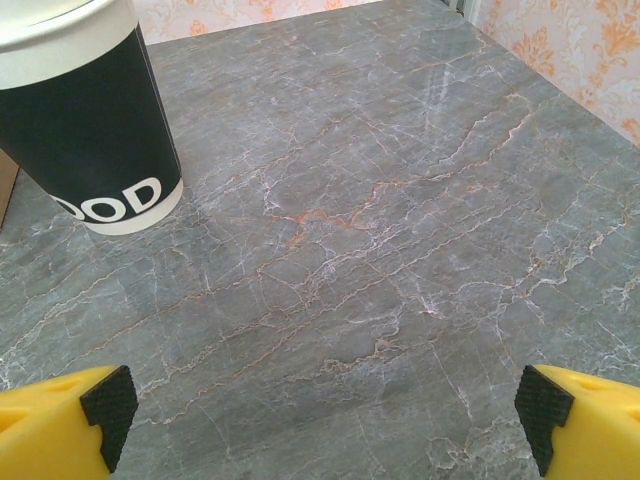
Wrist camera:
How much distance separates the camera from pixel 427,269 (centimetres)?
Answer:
The camera is 19 centimetres from pixel 427,269.
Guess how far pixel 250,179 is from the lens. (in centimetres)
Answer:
24 centimetres from the camera.
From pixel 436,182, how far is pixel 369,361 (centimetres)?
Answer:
Roughly 11 centimetres in a straight line.
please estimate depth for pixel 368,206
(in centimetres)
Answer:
Maybe 22 centimetres.
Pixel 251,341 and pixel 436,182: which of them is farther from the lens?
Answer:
Farther: pixel 436,182
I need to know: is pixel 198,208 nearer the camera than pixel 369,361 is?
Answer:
no
